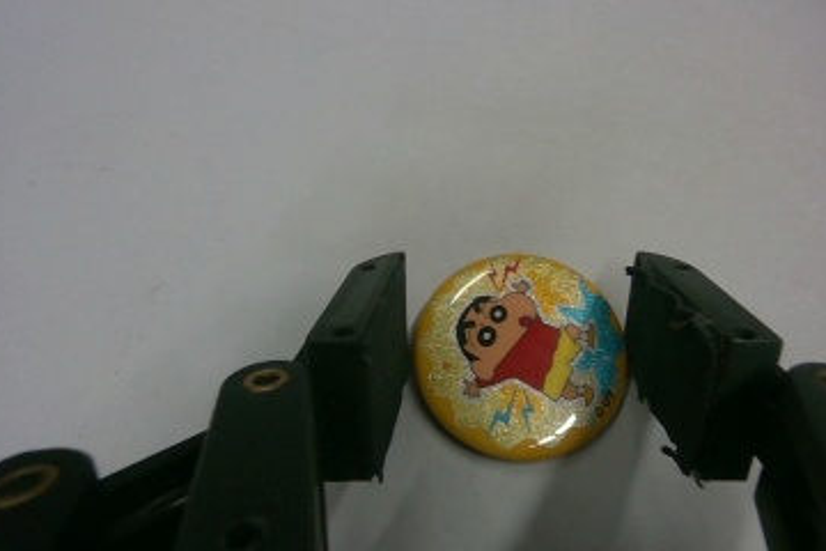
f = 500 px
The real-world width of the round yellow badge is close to 4.4 cm.
